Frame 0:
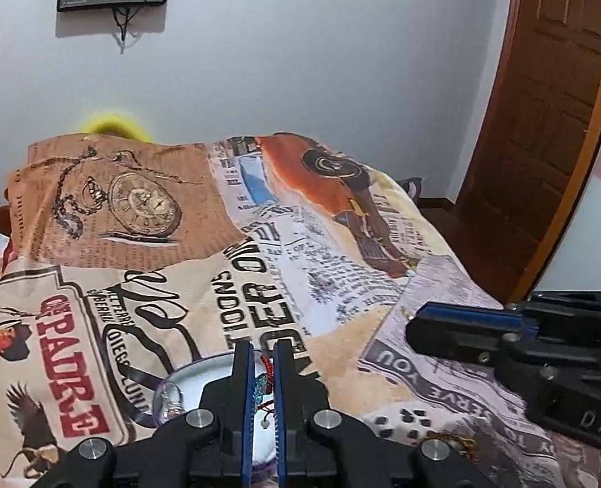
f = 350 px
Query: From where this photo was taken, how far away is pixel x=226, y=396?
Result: 87 mm
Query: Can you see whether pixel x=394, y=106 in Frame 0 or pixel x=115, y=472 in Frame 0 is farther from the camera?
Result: Pixel x=394, y=106 in Frame 0
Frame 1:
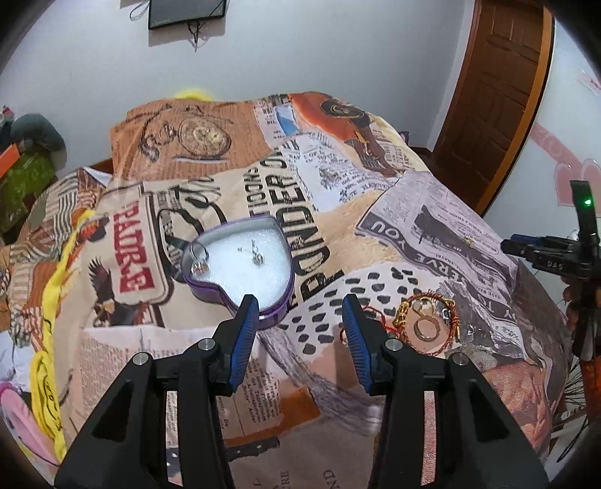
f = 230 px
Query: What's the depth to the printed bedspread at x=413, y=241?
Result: 234 mm
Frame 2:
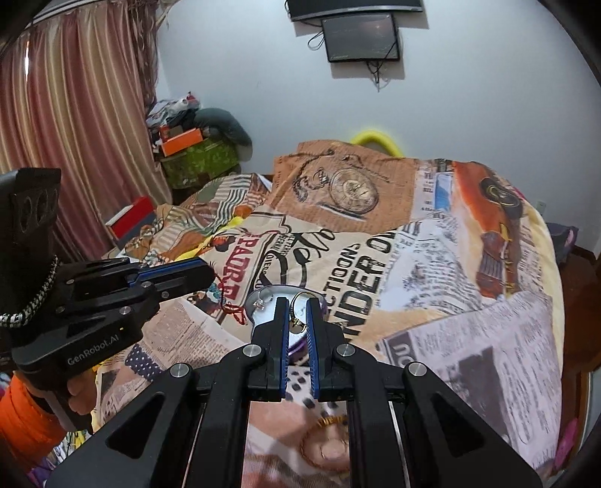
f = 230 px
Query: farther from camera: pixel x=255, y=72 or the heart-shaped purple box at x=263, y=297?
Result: Pixel x=255, y=72
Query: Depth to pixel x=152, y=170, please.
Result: 1477 mm
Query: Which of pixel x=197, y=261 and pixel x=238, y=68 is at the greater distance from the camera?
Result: Pixel x=238, y=68
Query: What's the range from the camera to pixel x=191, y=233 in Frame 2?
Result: 826 mm
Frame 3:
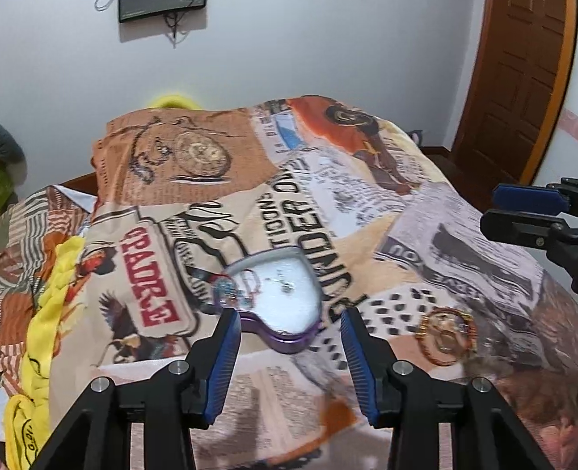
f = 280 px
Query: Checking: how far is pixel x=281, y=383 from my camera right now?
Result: 201 mm
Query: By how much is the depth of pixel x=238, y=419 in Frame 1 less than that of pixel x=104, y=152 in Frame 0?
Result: 417 mm
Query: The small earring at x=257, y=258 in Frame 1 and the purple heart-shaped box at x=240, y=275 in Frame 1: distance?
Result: 22 mm
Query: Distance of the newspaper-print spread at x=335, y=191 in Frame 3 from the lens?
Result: 391 mm
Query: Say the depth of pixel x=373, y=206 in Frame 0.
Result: 705 mm
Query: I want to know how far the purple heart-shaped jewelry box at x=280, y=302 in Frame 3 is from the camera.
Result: 238 mm
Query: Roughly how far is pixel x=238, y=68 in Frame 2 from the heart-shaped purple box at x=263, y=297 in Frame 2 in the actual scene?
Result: 1652 mm
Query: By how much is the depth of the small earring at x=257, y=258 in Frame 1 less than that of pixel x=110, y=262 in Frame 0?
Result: 224 mm
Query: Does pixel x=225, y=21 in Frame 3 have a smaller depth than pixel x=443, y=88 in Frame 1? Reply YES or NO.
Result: YES
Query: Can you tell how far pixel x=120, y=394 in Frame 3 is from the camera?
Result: 63 mm
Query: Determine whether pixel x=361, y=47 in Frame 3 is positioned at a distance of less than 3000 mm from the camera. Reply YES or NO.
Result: YES
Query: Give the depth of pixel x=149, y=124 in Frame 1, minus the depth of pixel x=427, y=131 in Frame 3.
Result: -1496 mm
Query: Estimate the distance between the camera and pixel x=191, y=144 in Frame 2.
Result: 1315 mm
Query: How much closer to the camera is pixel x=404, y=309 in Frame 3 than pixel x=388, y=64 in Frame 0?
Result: 1322 mm
